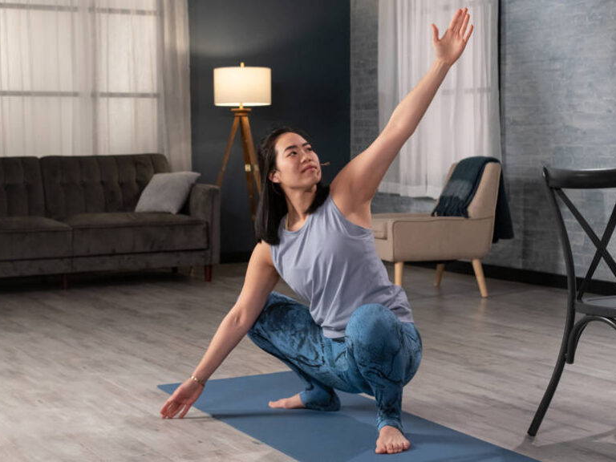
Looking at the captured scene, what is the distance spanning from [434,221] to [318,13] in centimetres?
279

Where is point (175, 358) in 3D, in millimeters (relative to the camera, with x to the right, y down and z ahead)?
(-545, 525, 4022)

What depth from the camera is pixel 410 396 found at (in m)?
3.34

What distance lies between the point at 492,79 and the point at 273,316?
385cm

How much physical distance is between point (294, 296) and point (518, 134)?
1779mm

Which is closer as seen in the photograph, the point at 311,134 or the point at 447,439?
the point at 447,439

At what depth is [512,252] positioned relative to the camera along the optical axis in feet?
20.8

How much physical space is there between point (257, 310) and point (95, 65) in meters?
4.45

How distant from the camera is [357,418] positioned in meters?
2.99

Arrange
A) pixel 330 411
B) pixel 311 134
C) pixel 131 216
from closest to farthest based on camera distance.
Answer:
pixel 330 411, pixel 131 216, pixel 311 134

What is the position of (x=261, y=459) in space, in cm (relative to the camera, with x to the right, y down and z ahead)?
(-13, 61, 262)

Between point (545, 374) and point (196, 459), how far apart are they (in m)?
1.58

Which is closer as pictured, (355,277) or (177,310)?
(355,277)

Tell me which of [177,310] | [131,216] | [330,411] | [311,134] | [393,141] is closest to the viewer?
[393,141]

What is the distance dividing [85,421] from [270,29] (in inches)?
198

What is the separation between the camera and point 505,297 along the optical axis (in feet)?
18.6

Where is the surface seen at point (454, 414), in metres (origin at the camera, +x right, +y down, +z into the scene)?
(0.46, 0.58, 3.10)

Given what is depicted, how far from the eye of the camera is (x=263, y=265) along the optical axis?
2848mm

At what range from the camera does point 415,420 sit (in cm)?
301

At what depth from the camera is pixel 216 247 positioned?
6.42 metres

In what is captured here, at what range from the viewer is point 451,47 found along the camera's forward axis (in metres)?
2.52

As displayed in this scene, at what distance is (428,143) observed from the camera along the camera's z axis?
270 inches

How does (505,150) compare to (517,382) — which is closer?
(517,382)
